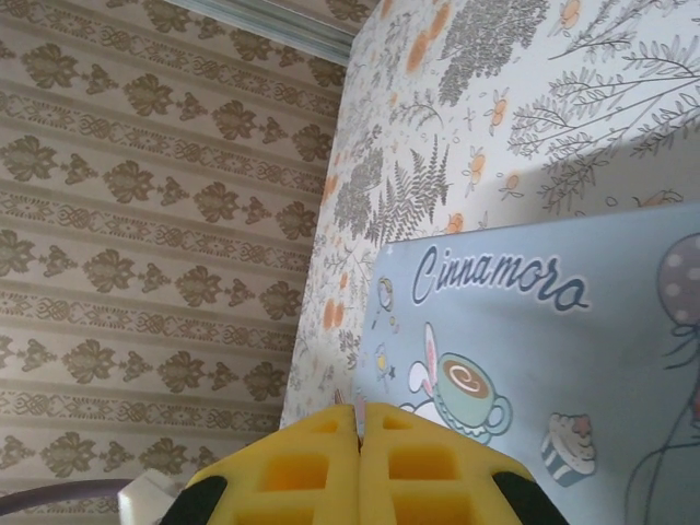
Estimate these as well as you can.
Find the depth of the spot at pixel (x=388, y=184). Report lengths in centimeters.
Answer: about 42.3cm
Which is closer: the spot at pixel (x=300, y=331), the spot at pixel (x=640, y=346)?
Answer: the spot at pixel (x=640, y=346)
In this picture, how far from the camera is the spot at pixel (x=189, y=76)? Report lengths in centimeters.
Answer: about 69.0cm
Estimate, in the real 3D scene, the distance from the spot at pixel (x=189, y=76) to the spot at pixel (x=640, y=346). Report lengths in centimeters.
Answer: about 75.9cm
